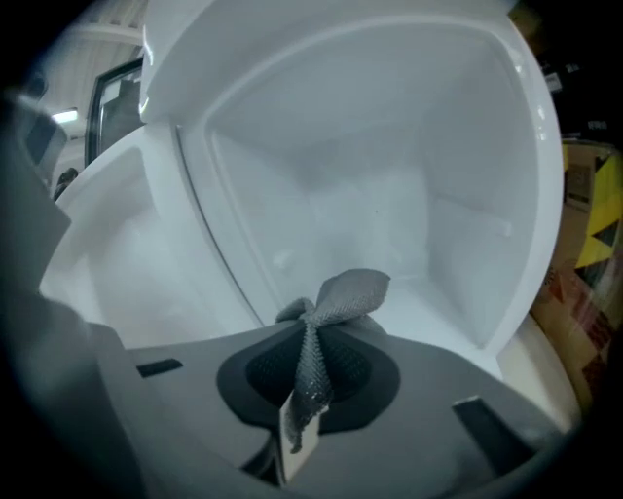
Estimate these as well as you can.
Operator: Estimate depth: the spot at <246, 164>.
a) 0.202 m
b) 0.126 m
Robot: b
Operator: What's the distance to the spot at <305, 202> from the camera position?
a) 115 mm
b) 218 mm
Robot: b
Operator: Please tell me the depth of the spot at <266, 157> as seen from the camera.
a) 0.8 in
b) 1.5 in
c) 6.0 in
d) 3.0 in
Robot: c
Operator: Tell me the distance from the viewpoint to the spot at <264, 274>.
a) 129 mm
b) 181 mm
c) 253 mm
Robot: a
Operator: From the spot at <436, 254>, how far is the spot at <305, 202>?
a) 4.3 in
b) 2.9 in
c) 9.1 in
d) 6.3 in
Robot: c
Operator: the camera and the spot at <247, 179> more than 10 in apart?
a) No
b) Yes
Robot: a
